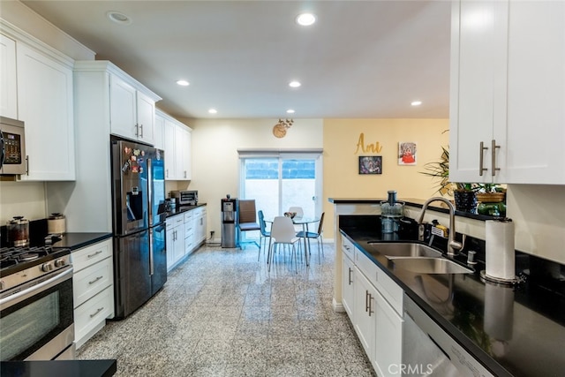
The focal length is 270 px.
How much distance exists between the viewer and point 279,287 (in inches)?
133

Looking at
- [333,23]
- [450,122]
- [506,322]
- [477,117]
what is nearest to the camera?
[506,322]

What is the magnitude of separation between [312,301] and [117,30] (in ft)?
10.7

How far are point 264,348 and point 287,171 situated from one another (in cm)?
397

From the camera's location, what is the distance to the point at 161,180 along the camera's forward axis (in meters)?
3.27

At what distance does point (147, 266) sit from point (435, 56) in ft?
12.5

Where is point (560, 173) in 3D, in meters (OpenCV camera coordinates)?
(0.88, -0.05, 0.84)

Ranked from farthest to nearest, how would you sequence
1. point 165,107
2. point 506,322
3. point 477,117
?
point 165,107
point 477,117
point 506,322

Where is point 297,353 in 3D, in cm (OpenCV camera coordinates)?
(11, 130, 210)

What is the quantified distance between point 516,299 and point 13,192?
3.28 metres

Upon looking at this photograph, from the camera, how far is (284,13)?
2.08 metres

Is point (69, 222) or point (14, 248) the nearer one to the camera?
point (14, 248)

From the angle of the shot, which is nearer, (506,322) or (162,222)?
(506,322)

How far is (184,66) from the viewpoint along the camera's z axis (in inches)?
119

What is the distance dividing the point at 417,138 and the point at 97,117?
5.64m

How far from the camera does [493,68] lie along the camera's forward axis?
1.12m

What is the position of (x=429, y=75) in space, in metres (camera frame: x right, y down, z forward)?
(1.83, -1.41, 3.31)

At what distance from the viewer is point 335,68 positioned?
309 centimetres

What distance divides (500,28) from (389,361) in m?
1.68

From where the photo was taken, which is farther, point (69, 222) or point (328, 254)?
point (328, 254)

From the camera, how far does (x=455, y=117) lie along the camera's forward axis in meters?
1.40

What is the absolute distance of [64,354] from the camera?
1.79 m

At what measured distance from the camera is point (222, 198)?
5691mm
